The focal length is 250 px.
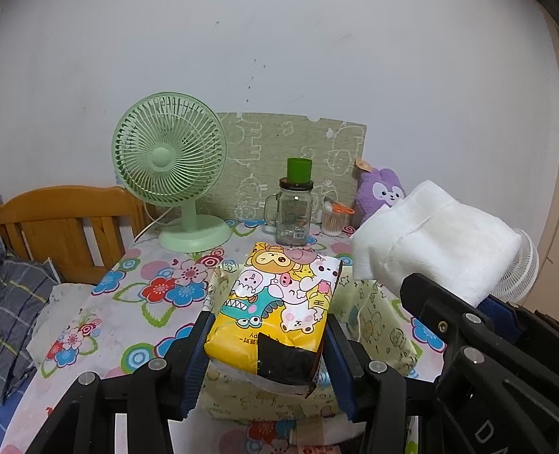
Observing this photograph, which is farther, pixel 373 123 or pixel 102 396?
pixel 373 123

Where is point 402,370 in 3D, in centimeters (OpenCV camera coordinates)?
(10.9, 12.0, 17.0)

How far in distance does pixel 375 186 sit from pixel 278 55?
40.3cm

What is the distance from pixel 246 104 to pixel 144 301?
1.619 ft

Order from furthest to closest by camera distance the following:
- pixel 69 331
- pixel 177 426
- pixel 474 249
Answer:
pixel 69 331 → pixel 177 426 → pixel 474 249

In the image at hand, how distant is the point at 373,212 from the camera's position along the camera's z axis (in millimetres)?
564

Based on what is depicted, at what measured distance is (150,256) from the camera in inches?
18.67

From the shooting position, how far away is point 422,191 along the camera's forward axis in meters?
0.143

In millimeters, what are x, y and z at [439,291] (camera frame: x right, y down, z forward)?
(70, 26, 88)

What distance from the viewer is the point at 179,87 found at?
52.2 cm

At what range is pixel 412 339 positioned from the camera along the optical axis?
310 mm

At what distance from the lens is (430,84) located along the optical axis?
525mm

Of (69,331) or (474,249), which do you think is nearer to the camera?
(474,249)

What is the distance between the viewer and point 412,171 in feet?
2.086

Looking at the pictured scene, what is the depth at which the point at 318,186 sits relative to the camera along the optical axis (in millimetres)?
654

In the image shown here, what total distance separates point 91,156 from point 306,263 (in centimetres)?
75.4

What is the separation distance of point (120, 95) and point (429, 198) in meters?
0.728

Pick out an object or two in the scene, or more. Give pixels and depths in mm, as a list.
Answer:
- headboard (61, 222): 608 mm
- tissue pack (277, 306): 107 mm
